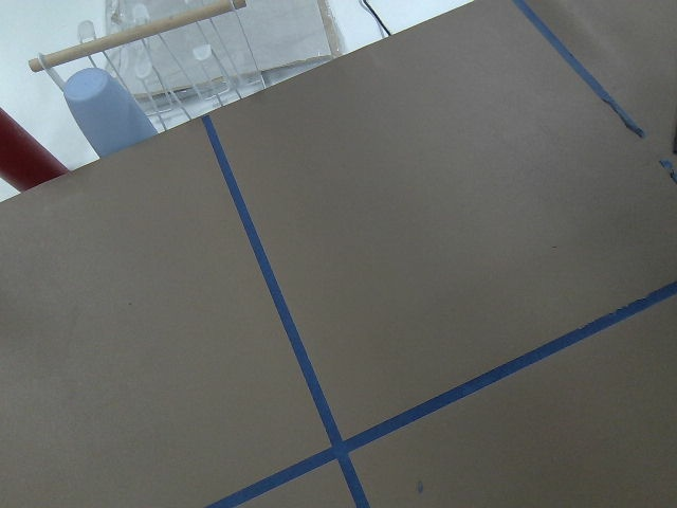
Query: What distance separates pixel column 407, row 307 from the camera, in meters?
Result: Its depth is about 0.46 m.
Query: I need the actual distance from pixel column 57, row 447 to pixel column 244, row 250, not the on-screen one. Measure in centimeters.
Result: Straight line: 25 cm.
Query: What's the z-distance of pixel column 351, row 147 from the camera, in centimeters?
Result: It's about 54 cm away.
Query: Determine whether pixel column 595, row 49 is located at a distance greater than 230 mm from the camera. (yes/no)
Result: Yes
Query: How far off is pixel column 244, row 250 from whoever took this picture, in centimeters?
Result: Approximately 50 cm.
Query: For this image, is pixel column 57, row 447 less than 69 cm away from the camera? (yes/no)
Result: Yes
